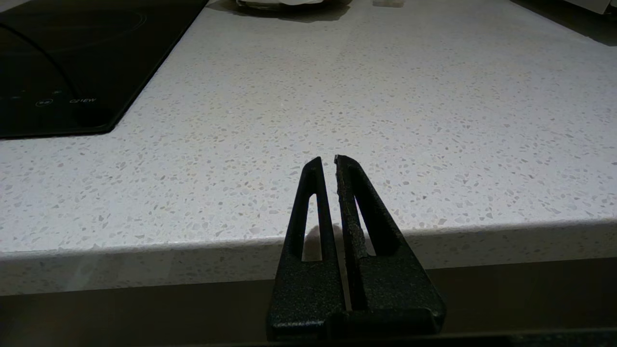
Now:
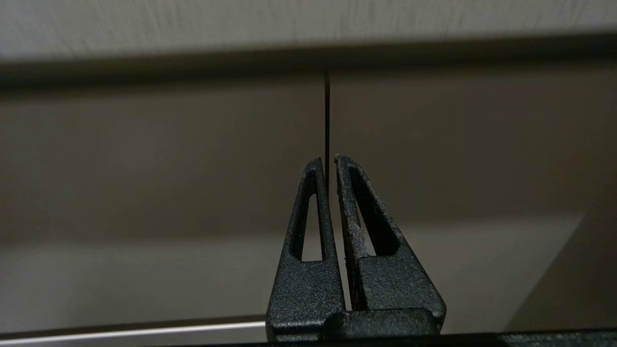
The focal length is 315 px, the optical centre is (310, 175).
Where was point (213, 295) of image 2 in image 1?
out of view
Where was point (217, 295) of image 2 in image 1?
out of view
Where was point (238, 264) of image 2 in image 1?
out of view
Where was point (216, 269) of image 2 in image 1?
out of view
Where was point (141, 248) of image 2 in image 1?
out of view
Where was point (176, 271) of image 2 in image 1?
out of view
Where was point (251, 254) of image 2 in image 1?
out of view
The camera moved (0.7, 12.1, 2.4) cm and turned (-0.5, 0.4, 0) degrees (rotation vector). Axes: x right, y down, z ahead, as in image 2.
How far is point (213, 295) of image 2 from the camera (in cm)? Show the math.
In image 1: out of view, so can't triangulate
Depth ≈ 33.2 cm
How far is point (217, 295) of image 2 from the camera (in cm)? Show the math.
In image 1: out of view, so can't triangulate
Depth ≈ 33.3 cm
